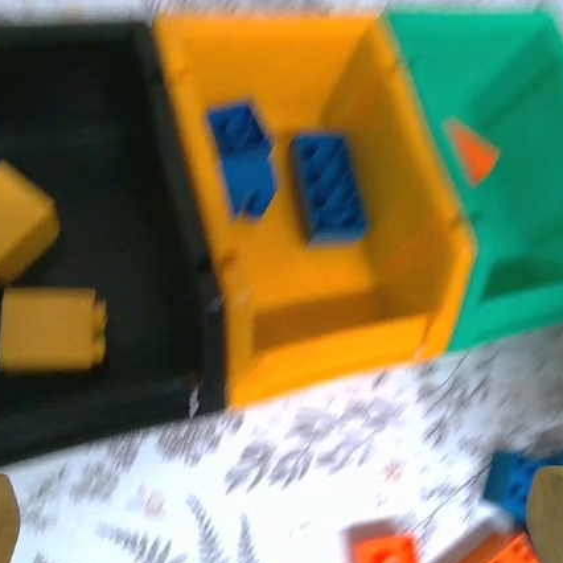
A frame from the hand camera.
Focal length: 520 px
### Along its longest axis, how long is the yellow-orange bin at x=338, y=345, in inches? Answer in a sentence.
Based on the photo, the length of the yellow-orange bin at x=338, y=345 is estimated at 7.0in.

### What is the depth value of the orange-red brick, in inches? Answer in a sentence.
The camera's distance to the orange-red brick comes out to 12.4in.

### Which is the more distant of the black bin at x=73, y=423 and the yellow-orange bin at x=338, y=345? Answer in a sentence.
Out of the black bin at x=73, y=423 and the yellow-orange bin at x=338, y=345, the one further from the camera is the yellow-orange bin.

